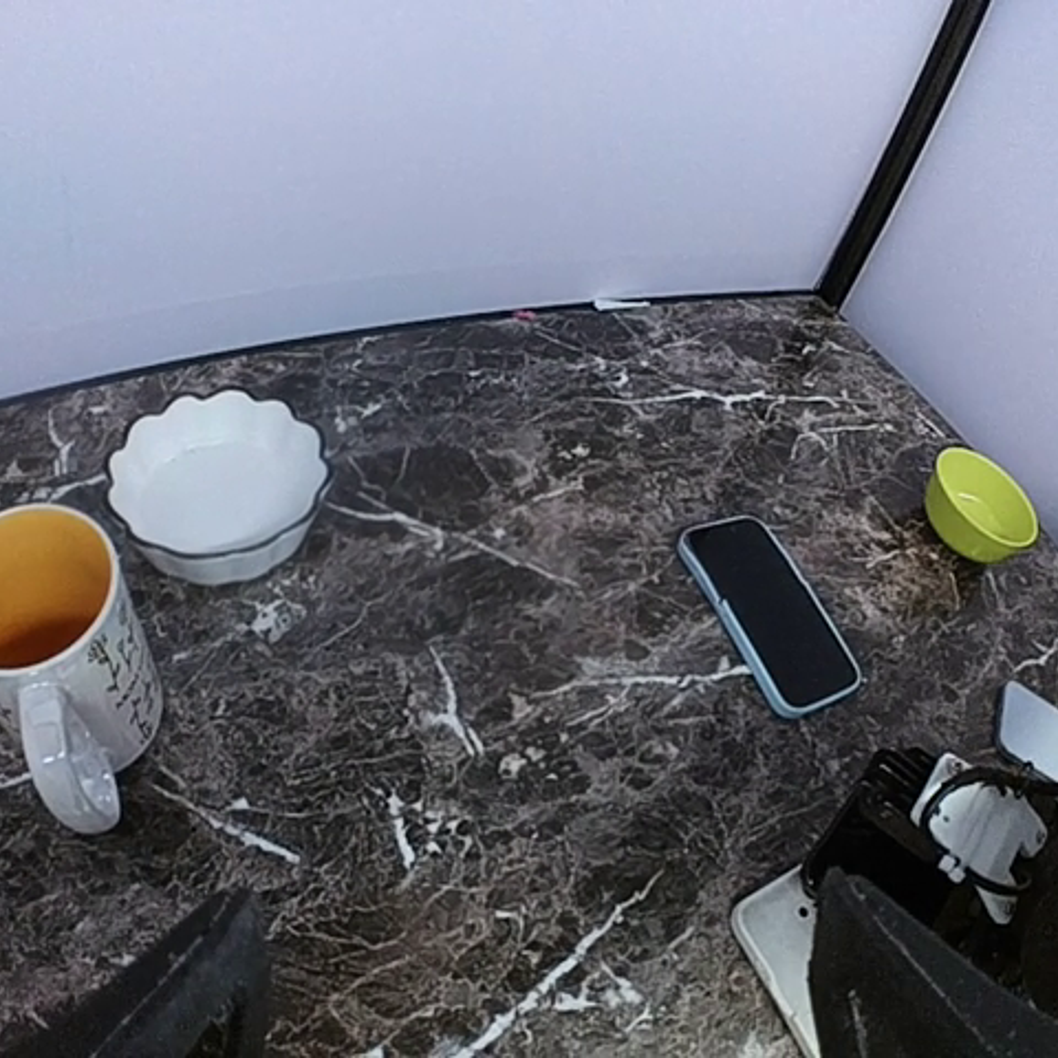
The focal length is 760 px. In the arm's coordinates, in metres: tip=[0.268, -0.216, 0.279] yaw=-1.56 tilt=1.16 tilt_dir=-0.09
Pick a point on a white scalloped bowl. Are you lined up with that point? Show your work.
White scalloped bowl: pixel (217, 483)
Going straight down, the gripper lands at: (399, 1038)
Error right in the image ~ -0.147 m
Error up in the image ~ 0.308 m
Image right, in the arm's axes = (cos(yaw), sin(yaw)) = (cos(-1.56), sin(-1.56)) = (0.011, -1.000)
Image up, in the arm's axes = (-sin(yaw), cos(yaw)) = (1.000, 0.011)
Move = error right * image right + error up * image up = -0.147 * (0.011, -1.000) + 0.308 * (1.000, 0.011) = (0.306, 0.150) m
Target = tip + move = (0.268, -0.216) + (0.306, 0.150) = (0.574, -0.066) m
Length of the move = sqrt(0.306**2 + 0.150**2) = 0.341 m
Lined up (within 0.02 m)? 0.341 >= 0.02, so no
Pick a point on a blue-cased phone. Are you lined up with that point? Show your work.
Blue-cased phone: pixel (768, 616)
Going straight down, the gripper lands at: (399, 1038)
Error right in the image ~ 0.219 m
Error up in the image ~ 0.259 m
Image right, in the arm's axes = (cos(yaw), sin(yaw)) = (cos(-1.56), sin(-1.56)) = (0.011, -1.000)
Image up, in the arm's axes = (-sin(yaw), cos(yaw)) = (1.000, 0.011)
Move = error right * image right + error up * image up = 0.219 * (0.011, -1.000) + 0.259 * (1.000, 0.011) = (0.261, -0.216) m
Target = tip + move = (0.268, -0.216) + (0.261, -0.216) = (0.529, -0.432) m
Length of the move = sqrt(0.261**2 + (-0.216)**2) = 0.339 m
Lined up (within 0.02 m)? 0.339 >= 0.02, so no
